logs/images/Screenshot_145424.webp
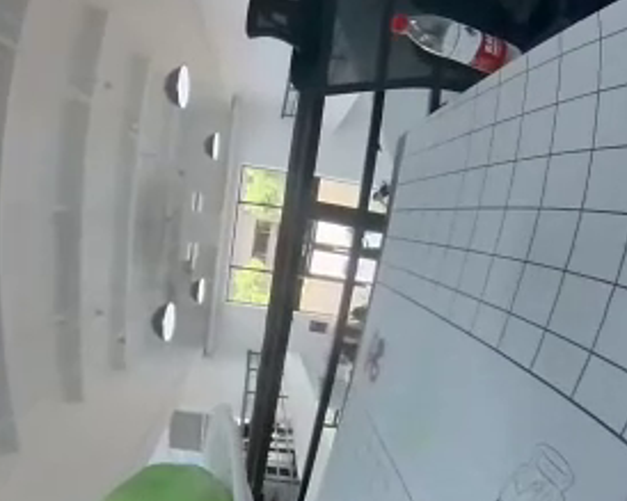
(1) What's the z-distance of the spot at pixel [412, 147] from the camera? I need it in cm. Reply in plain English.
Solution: The spot at pixel [412, 147] has a depth from the camera of 86.3cm.
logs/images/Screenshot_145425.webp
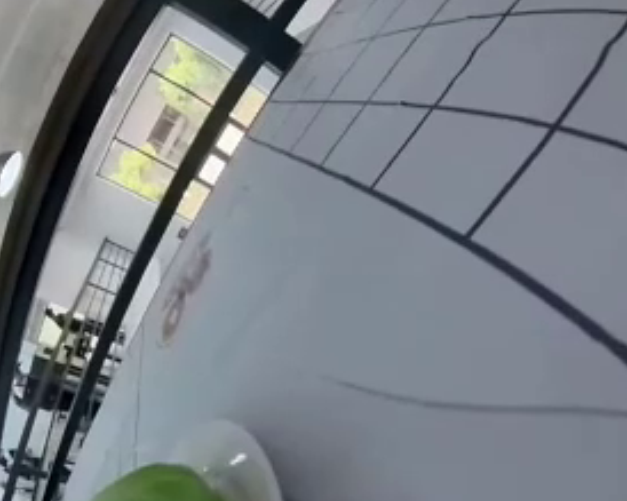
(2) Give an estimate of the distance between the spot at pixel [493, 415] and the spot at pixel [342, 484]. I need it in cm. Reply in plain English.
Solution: From the spot at pixel [493, 415] to the spot at pixel [342, 484] it is 5.5cm.
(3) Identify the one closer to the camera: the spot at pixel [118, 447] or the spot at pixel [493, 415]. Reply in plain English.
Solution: Looking at the spot at pixel [118, 447] and the spot at pixel [493, 415], the camera sits closer to the spot at pixel [493, 415].
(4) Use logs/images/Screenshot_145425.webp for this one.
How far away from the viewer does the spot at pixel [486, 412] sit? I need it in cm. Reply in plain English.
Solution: The camera sees the spot at pixel [486, 412] at a depth of 8.2cm.
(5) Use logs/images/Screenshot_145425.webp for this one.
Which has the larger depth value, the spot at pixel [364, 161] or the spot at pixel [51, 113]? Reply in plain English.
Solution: Of the two, the spot at pixel [364, 161] and the spot at pixel [51, 113], the farther is the spot at pixel [51, 113].
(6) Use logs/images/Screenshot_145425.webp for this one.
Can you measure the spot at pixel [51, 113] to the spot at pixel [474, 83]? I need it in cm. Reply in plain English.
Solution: A straight line from the spot at pixel [51, 113] to the spot at pixel [474, 83] would be 55.7cm long.
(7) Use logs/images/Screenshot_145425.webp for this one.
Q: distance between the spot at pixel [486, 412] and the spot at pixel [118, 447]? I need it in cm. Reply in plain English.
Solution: From the spot at pixel [486, 412] to the spot at pixel [118, 447] it is 40.3cm.
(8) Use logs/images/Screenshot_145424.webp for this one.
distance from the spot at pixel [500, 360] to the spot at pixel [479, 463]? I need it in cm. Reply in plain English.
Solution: The Euclidean distance from the spot at pixel [500, 360] to the spot at pixel [479, 463] measures 13.7cm.
